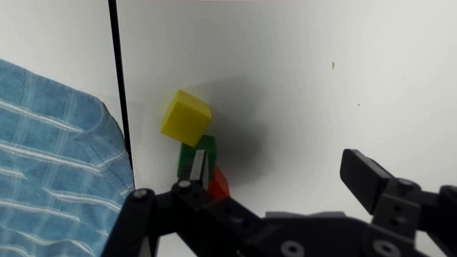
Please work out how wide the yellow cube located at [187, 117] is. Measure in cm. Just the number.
5.2
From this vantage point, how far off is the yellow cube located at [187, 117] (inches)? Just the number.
12.0
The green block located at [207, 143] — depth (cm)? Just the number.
36.1
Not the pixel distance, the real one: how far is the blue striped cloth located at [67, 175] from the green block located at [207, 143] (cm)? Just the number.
22.0
